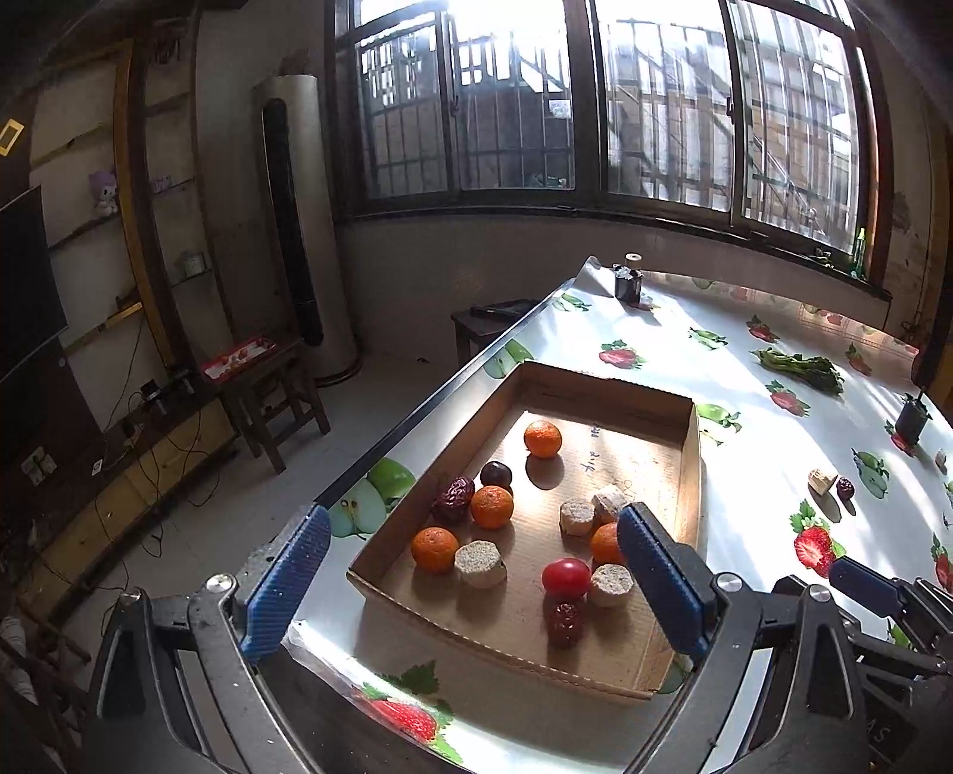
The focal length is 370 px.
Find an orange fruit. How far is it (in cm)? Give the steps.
Position in the image: (491, 506)
Edges: (470, 507), (513, 507)
Span in pixels = 513 - 470 = 43 px
Real span ~ 3.3 cm
Distance from the camera = focal length * real span / span in pixels = 370 * 3.3 / 43 = 28.4 cm
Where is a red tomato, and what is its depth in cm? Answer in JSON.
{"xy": [564, 576], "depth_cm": 21.0}
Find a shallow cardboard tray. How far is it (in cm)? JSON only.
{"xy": [630, 436], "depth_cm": 35.0}
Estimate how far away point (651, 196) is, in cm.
119.1
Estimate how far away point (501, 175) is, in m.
1.512
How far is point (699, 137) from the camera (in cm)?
93.3
